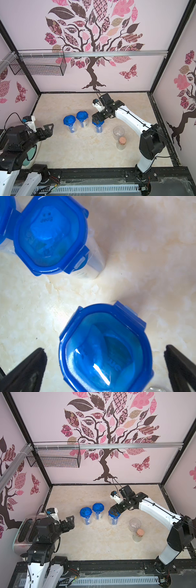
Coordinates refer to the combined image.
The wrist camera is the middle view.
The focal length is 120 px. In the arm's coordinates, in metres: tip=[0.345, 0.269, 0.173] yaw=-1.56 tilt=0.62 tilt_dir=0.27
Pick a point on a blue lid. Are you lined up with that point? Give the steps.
Blue lid: at (105, 372)
Spot straight below the gripper: (109, 345)
Error right in the image ~ -0.003 m
Error up in the image ~ -0.021 m
Image right, in the arm's axes = (cos(yaw), sin(yaw)) = (cos(-1.56), sin(-1.56)) = (0.011, -1.000)
Image up, in the arm's axes = (-sin(yaw), cos(yaw)) = (1.000, 0.011)
Move = error right * image right + error up * image up = -0.003 * (0.011, -1.000) + (-0.021) * (1.000, 0.011) = (-0.021, 0.003) m
Goal = tip + move = (0.345, 0.269) + (-0.021, 0.003) = (0.324, 0.272) m
Distance to move = sqrt((-0.021)**2 + 0.003**2) = 0.021 m
Lined up (within 0.02 m)? 0.021 >= 0.02, so no
